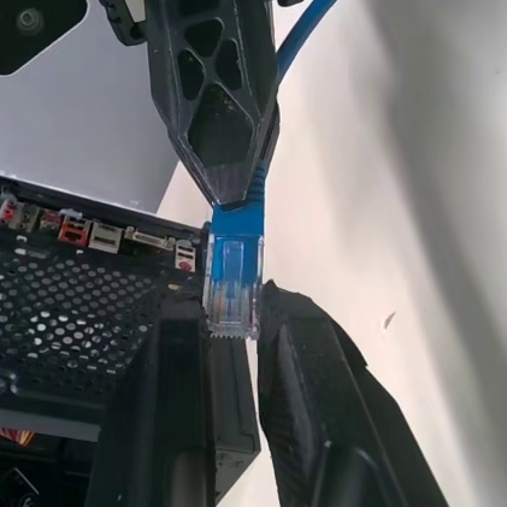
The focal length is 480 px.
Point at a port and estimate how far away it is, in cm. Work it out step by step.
Location: (105, 236)
Endpoints: (90, 234), (119, 241)
Apparent span = sqrt((119 - 90)**2 + (241 - 234)**2) = 30 px
Physical span ~ 2.0 cm
Distance = focal length * physical span / apparent span = 480 * 2.0 / 30 = 32.0 cm
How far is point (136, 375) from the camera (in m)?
0.07
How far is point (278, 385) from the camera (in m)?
0.08
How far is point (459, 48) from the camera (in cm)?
16.4
